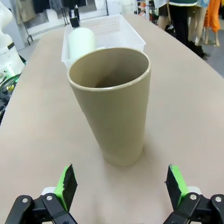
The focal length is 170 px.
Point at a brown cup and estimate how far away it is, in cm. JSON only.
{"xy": [111, 108], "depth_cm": 15.1}
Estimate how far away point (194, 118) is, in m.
0.310
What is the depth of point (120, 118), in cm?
16.7
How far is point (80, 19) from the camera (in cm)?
334.3
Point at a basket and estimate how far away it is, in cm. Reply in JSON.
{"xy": [109, 25], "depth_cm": 58.6}
